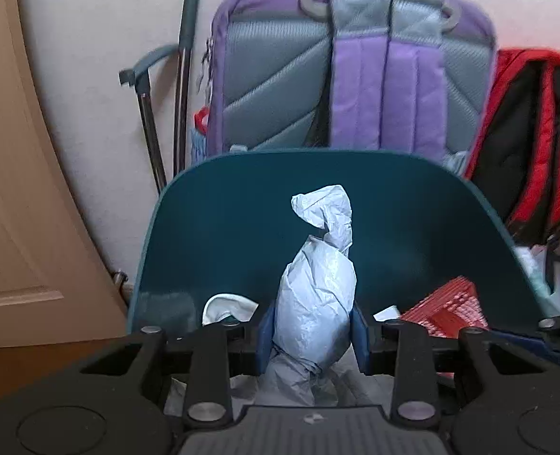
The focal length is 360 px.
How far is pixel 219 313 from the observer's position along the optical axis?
1.056 feet

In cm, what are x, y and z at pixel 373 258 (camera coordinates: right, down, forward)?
(8.9, 3.0, 33.6)

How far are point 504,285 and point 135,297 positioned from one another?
0.729 ft

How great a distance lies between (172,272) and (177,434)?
0.191 meters

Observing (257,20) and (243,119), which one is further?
(243,119)

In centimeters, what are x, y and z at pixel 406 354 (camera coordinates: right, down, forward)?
(3.1, 3.2, 8.2)

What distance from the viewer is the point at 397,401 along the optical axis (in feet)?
0.205

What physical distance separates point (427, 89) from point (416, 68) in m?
0.023

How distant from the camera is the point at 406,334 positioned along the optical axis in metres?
0.094

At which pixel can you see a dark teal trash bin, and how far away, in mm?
[412, 213], 295 mm

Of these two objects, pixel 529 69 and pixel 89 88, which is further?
pixel 89 88

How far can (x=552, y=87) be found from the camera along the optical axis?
15.85 inches

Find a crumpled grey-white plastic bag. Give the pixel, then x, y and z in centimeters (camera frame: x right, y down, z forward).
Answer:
[319,285], at (1.5, 2.2, 13.5)

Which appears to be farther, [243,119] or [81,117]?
[81,117]

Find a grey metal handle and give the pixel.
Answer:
(149,94)

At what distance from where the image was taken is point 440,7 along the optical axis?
0.263 m

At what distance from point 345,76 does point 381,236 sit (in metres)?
0.150

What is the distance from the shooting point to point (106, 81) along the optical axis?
1.634ft

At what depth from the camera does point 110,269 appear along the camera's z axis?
2.713ft

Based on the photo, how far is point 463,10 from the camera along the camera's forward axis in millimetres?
270
